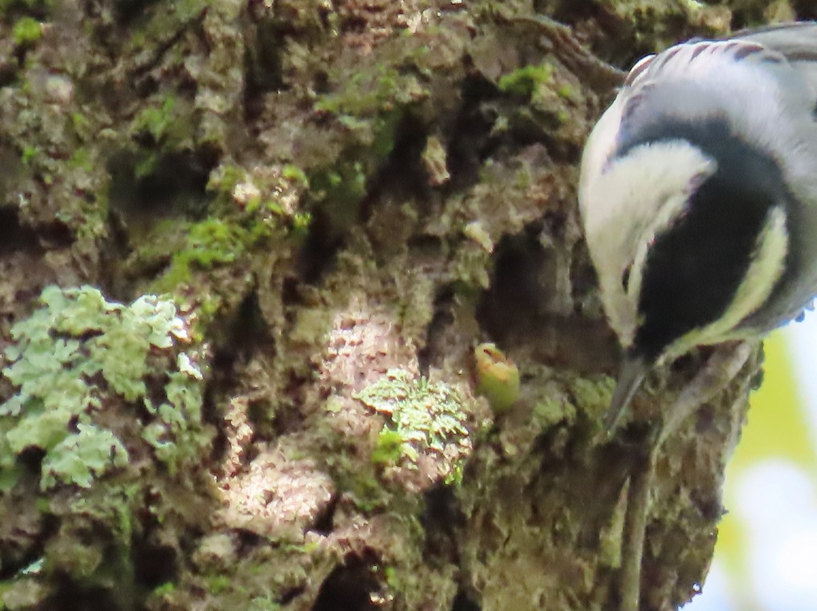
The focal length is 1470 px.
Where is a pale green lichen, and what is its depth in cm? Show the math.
Position in the image: (420, 422)
Edge pixels: (376, 381), (463, 460)
Span in pixels = sqrt((463 - 376)**2 + (460 - 381)**2) = 118 px
Physical span ~ 1.5 cm
Distance = focal length * physical span / span in pixels = 1470 * 1.5 / 118 = 18.7 cm
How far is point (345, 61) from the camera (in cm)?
20.9
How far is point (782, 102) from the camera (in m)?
0.236
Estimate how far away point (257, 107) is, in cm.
20.1
